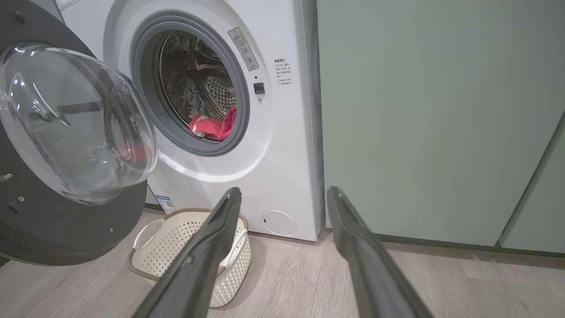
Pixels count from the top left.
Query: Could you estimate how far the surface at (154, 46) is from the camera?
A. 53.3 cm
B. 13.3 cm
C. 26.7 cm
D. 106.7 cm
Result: A
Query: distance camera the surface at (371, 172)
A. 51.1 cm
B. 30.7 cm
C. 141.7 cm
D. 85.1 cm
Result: A
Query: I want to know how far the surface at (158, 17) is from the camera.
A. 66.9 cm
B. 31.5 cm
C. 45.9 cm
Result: C
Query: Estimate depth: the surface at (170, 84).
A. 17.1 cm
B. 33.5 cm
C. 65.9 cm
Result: C
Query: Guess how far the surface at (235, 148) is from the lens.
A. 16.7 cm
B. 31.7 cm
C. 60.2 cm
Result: C
